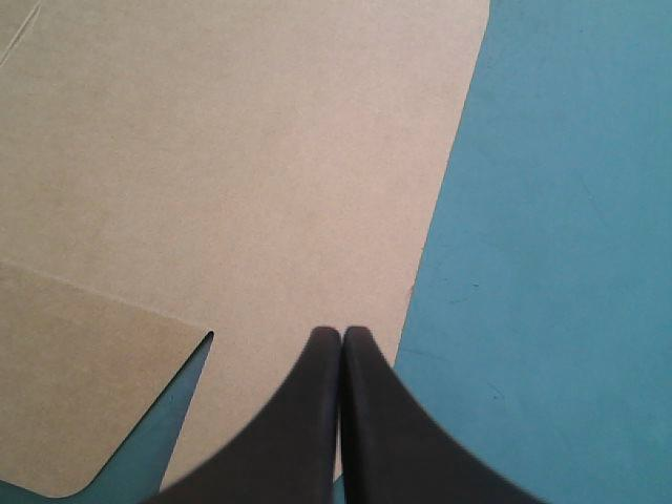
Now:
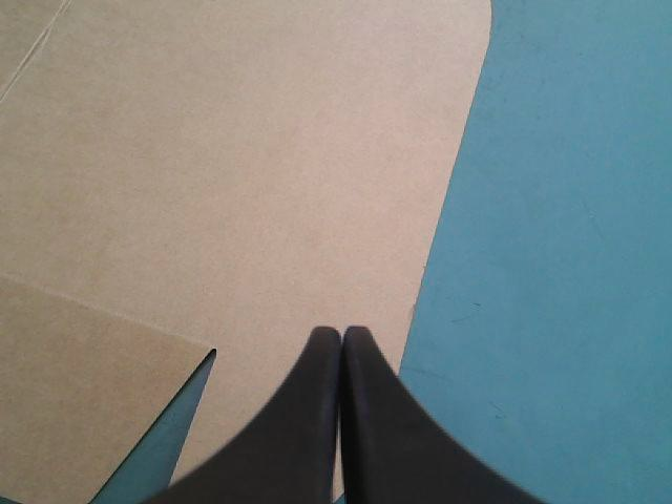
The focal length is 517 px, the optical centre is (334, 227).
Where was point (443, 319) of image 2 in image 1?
[441, 301]
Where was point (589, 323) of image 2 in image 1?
[588, 305]
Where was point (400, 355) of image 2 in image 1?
[398, 336]
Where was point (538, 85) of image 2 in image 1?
[538, 63]
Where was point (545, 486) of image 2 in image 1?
[543, 467]
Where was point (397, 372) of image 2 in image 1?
[395, 355]
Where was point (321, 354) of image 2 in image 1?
on the gripper
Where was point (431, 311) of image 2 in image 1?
[428, 292]
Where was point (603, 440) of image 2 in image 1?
[601, 421]
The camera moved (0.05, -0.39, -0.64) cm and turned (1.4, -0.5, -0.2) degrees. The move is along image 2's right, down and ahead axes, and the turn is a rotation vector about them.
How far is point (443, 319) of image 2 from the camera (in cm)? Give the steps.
In image 1: (441, 301)
Lens distortion: small
Corrected for the turn = (441, 301) rotated by (-1.4, 0.5, 0.2) degrees = (446, 314)
Shift in y = 314 - 319 = -5 px, too small to triangulate
Estimated depth ≈ 31.1 cm
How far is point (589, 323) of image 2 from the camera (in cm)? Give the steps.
In image 1: (588, 305)
Lens distortion: small
Corrected for the turn = (588, 305) rotated by (-1.4, 0.5, 0.2) degrees = (594, 319)
Shift in x = 594 - 589 = 5 px, too small to triangulate
Estimated depth ≈ 32.1 cm
